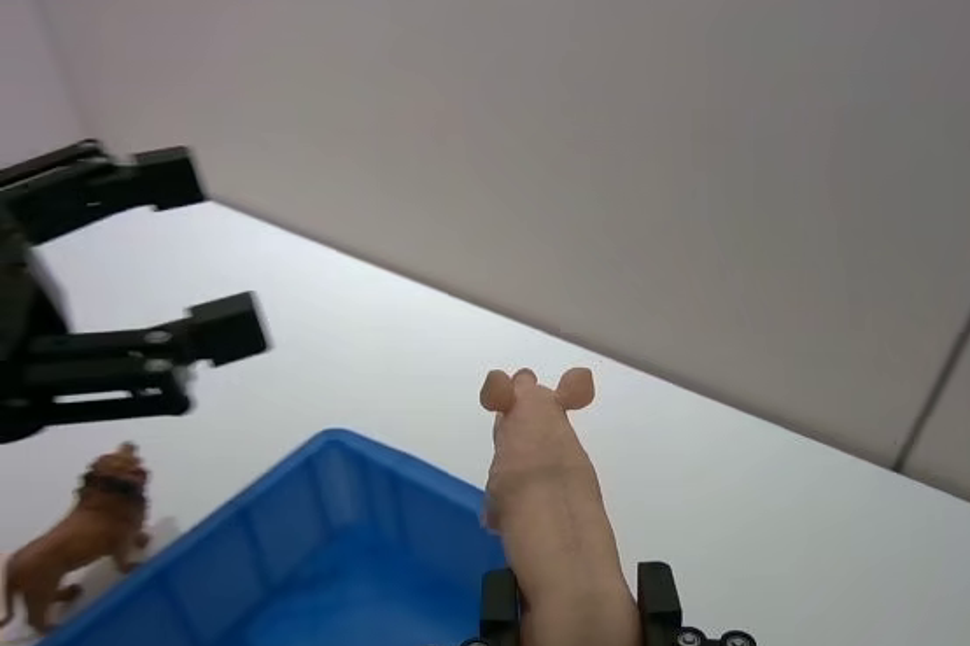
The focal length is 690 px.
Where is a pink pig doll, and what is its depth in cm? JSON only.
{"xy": [548, 496], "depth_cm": 16.8}
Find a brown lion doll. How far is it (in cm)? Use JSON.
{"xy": [79, 533], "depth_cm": 35.6}
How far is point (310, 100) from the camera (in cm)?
62.9
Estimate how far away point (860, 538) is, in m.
0.44
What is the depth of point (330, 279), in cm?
65.8
